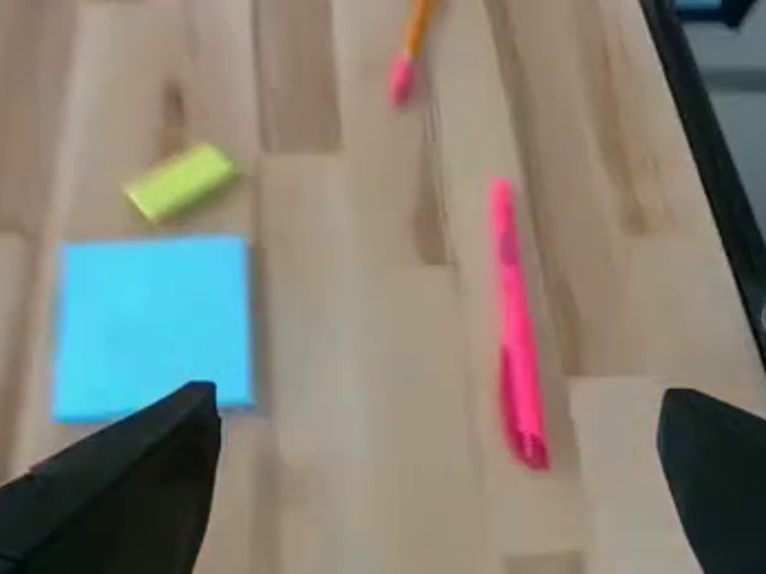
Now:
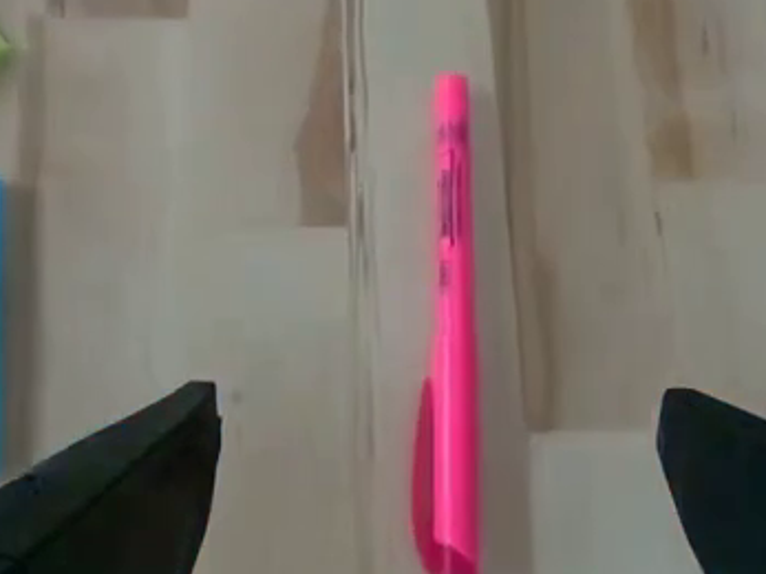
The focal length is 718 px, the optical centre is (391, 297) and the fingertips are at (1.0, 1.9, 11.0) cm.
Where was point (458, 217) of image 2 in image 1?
[511, 254]
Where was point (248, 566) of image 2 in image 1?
[404, 452]
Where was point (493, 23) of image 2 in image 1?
[520, 151]
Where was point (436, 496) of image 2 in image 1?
[517, 405]
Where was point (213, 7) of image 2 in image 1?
[356, 148]
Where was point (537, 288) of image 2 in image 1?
[560, 293]
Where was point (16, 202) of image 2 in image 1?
[254, 254]
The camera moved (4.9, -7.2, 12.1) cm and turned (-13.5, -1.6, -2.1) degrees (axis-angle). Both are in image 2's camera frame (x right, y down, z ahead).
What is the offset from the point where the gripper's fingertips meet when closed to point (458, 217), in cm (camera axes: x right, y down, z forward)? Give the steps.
Match in image 1: (511, 254)
Lens distortion: small
Without the rotation = (511, 254) rotated by (13.5, 1.6, 2.1) degrees = (542, 83)
Disparity in y = 83 - 217 = -134 px
Pixels from centre = 83 - 297 = -214 px
Depth = (focal length · move down - pixels from centre · move ahead) / disparity = (718 · (-7.2) - (-214) · 12.1) / (-134) = (-5169.6 - (-2589.4)) / (-134) = -2580.2 / (-134) = 19.3 cm
Right of the camera = (x - centre x) · depth / focal length = (458 - 391) · 19.3 / 718 = 1.8 cm
Down from the camera = (y - centre y) · depth / focal length = (217 - 297) · 19.3 / 718 = -2.2 cm
From the fingertips = (right, down, depth) - fingertips = (1.8, -2.2, 19.3) - (1.0, 1.9, 11.0) = (0.8, -4.1, 8.3) cm
Between the fingers? no
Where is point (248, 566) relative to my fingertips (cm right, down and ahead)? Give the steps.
Match in image 1: (404, 452)
Lens distortion: small
Without the rotation = (404, 452) rotated by (13.5, 1.6, 2.1) degrees = (421, 281)
Disparity in y = 281 - 566 = -285 px
Pixels from centre = 281 - 297 = -16 px
Depth = (focal length · move down - pixels from centre · move ahead) / disparity = (718 · (-7.2) - (-16) · 12.1) / (-285) = (-5169.6 - (-193.6)) / (-285) = -4976 / (-285) = 17.5 cm
Right of the camera = (x - centre x) · depth / focal length = (248 - 391) · 17.5 / 718 = -3.5 cm
Down from the camera = (y - centre y) · depth / focal length = (566 - 297) · 17.5 / 718 = 6.6 cm
From the fingertips = (right, down, depth) - fingertips = (-3.5, 6.6, 17.5) - (1.0, 1.9, 11.0) = (-4.5, 4.7, 6.5) cm
Between the fingers? no
